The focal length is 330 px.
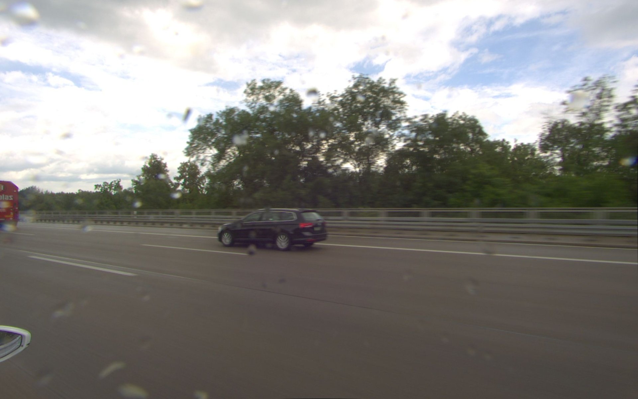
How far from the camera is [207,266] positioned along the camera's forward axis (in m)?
8.27

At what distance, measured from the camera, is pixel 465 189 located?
94.6 ft

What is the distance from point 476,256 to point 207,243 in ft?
33.0

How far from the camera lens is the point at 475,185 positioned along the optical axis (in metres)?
27.2

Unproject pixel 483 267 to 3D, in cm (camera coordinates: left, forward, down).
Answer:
(-405, 807, 148)

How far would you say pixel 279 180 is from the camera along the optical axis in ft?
85.9

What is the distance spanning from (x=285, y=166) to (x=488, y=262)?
2019cm

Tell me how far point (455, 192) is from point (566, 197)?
892 cm

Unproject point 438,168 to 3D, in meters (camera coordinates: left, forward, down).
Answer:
(-12.79, 34.92, -3.82)

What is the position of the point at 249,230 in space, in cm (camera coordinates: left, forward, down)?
(264, 1225, 89)

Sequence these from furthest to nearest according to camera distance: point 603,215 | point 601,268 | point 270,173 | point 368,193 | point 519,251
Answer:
point 368,193 > point 270,173 > point 603,215 > point 519,251 > point 601,268

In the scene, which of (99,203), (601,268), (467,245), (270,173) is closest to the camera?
(601,268)

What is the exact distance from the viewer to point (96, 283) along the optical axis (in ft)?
21.1

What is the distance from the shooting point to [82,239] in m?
15.3

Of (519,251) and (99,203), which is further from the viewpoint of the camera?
(99,203)

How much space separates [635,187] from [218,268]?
22298 millimetres

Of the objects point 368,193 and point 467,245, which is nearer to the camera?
point 467,245

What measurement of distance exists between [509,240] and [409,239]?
4.18m

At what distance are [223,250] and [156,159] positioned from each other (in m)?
62.0

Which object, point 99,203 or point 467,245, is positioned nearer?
point 467,245

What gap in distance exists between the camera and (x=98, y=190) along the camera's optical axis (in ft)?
259

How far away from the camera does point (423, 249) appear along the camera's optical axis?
38.6ft

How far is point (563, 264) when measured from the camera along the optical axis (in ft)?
27.9
